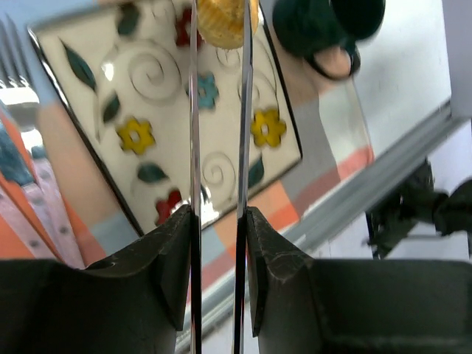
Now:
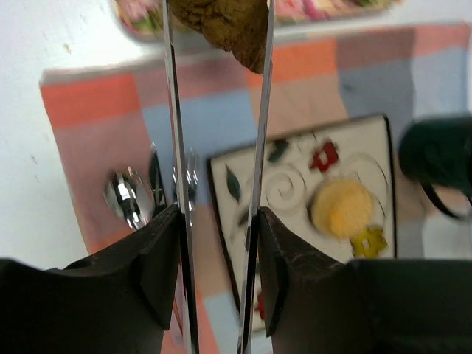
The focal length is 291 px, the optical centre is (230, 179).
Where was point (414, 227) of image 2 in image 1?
[311, 109]
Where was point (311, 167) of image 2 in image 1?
[178, 43]
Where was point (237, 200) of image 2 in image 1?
[93, 88]
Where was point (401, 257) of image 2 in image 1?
[306, 142]
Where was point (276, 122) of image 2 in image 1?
out of view
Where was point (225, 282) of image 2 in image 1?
[111, 200]
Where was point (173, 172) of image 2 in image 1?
out of view
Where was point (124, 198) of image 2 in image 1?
out of view
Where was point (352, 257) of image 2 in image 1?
[255, 146]
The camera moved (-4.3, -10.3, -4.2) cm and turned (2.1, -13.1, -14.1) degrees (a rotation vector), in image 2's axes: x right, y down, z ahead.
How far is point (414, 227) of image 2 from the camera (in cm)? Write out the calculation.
Same point in image 1: (311, 109)
Lens distortion: small
Without the rotation = (311, 109) rotated by (-2.1, 13.1, 14.1) degrees = (403, 146)
Disparity in y = 146 - 227 = -81 px
Pixels from centre = 146 - 179 = -33 px
Depth = (focal length * move down - pixels from centre * move ahead) / disparity = (291 * (-10.3) - (-33) * (-4.2)) / (-81) = (-2997.3 - 138.6) / (-81) = -3135.9 / (-81) = 38.7 cm
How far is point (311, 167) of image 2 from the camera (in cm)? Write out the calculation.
Same point in image 1: (178, 43)
Lens distortion: small
Without the rotation = (178, 43) rotated by (-2.1, 13.1, 14.1) degrees = (277, 56)
Disparity in y = 56 - 167 = -111 px
Pixels from centre = 56 - 179 = -123 px
Depth = (focal length * move down - pixels from centre * move ahead) / disparity = (291 * (-10.3) - (-123) * (-4.2)) / (-111) = (-2997.3 - 516.6) / (-111) = -3513.9 / (-111) = 31.7 cm
